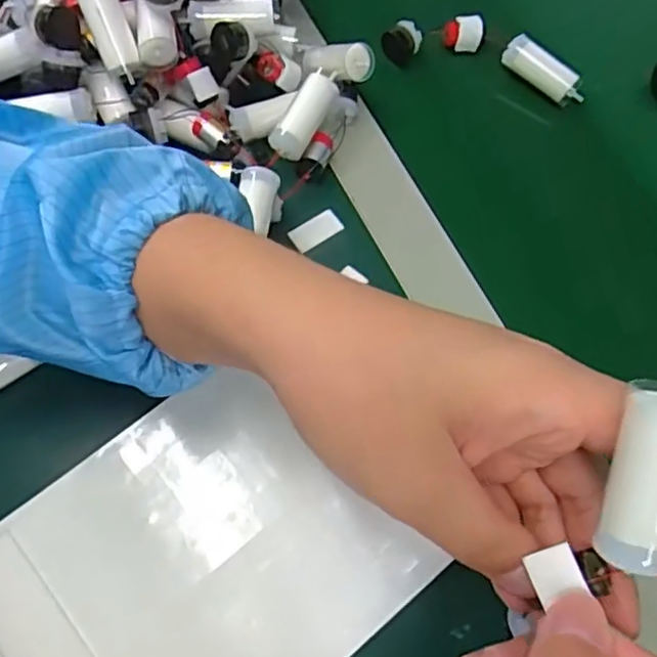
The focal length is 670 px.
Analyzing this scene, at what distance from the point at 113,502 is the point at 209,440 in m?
0.05

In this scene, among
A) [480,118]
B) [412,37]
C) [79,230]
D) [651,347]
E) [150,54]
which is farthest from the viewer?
[651,347]

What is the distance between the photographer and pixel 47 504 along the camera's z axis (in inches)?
12.59

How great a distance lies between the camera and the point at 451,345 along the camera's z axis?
19.9cm

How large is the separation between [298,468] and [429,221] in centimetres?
18.2

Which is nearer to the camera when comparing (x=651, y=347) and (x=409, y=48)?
(x=409, y=48)

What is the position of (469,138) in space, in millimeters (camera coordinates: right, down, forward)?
(109, -148, 519)

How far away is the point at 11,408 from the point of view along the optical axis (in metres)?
0.34

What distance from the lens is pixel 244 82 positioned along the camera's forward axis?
40.9cm

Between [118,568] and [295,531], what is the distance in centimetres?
8.5

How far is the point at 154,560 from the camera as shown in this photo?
31.7 centimetres

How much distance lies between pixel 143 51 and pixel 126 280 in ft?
0.60

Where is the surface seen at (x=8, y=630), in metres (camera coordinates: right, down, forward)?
(-0.143, 0.135, 0.298)

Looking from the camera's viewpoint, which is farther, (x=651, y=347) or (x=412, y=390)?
(x=651, y=347)

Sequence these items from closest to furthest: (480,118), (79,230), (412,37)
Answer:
(79,230) < (412,37) < (480,118)

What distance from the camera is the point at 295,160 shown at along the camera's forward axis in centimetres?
38.6

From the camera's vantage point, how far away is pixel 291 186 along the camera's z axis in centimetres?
38.8

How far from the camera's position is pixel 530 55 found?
42.9cm

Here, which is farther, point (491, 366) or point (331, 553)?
point (331, 553)

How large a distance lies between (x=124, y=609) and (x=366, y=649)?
0.11 m

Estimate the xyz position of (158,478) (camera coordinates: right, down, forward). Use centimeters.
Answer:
(-8.4, 7.4, 32.9)

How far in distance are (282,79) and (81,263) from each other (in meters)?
0.23

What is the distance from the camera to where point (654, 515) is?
0.588 ft
